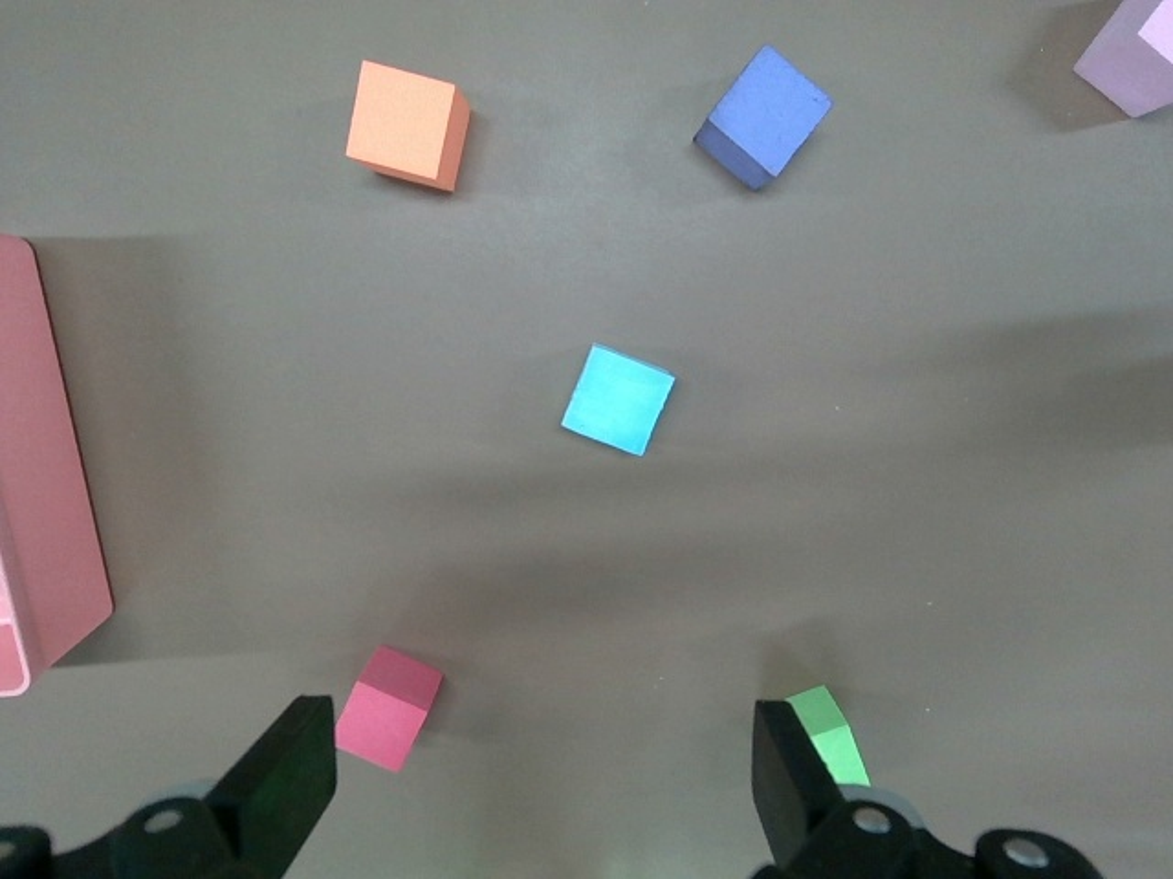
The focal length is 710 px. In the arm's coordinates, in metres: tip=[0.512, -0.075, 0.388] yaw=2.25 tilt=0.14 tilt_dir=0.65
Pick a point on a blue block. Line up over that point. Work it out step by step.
Blue block: pixel (620, 392)
Going straight down, the gripper lands at: (578, 428)
Gap right in the picture ~ 0.029 m
Gap up in the picture ~ 0.024 m
Picture right, in the arm's axes = (cos(yaw), sin(yaw)) = (cos(2.25), sin(2.25)) = (-0.628, 0.778)
Picture up, in the arm's axes = (-sin(yaw), cos(yaw)) = (-0.778, -0.628)
Move = gap right * picture right + gap up * picture up = 0.029 * (-0.628, 0.778) + 0.024 * (-0.778, -0.628) = (-0.037, 0.007) m
New position = tip + move = (0.512, -0.075) + (-0.037, 0.007) = (0.475, -0.068) m
Length of the move = sqrt((-0.037)**2 + 0.007**2) = 0.038 m
Lined up before the move (within 0.02 m)? 0.038 >= 0.02, so no
